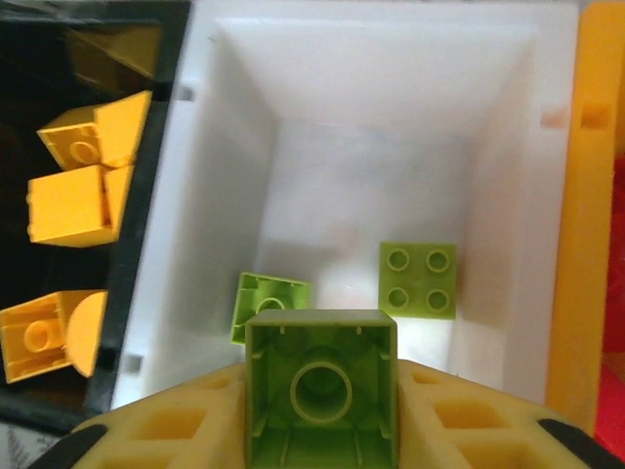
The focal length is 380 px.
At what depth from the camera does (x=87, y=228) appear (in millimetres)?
178

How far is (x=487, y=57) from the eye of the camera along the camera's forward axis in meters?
0.12

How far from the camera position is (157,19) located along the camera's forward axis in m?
0.13

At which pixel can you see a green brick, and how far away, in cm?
(321, 386), 8.6 cm

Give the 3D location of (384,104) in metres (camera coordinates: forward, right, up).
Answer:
(0.161, 0.029, 0.055)

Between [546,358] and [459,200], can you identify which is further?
[459,200]

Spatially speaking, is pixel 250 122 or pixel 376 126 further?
pixel 376 126

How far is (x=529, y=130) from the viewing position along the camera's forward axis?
0.347ft

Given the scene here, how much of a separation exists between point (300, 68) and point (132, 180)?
7.3 centimetres

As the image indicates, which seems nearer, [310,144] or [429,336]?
[429,336]

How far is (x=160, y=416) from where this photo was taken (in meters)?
0.07

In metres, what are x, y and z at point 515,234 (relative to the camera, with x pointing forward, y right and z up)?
(0.106, 0.056, 0.000)

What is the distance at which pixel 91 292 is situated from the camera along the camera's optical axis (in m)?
0.18

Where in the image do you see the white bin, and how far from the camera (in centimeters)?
[245, 88], 15.1 centimeters

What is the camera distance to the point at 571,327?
0.10m

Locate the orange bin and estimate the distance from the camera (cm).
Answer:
[581, 245], 9.7 cm

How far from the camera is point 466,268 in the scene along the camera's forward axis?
0.16m

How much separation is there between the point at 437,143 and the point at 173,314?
13.9 cm

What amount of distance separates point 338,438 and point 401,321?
0.10m

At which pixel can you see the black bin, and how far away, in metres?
(125, 269), 0.122 metres

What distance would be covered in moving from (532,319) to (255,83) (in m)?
0.13
